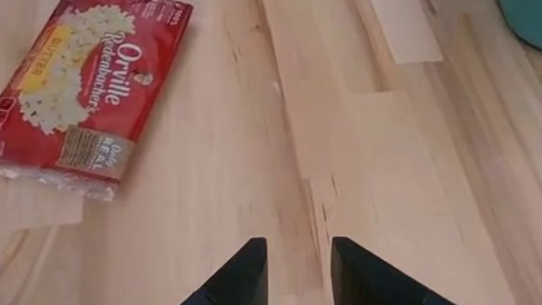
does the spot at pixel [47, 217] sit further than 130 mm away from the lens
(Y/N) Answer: Y.
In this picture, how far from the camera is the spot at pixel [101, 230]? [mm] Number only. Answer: 245
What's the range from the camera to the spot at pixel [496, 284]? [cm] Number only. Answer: 24.4
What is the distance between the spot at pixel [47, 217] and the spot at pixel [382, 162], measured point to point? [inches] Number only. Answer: 8.5
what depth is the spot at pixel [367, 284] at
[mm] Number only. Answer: 77
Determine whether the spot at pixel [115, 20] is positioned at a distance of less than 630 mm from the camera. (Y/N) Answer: Y.
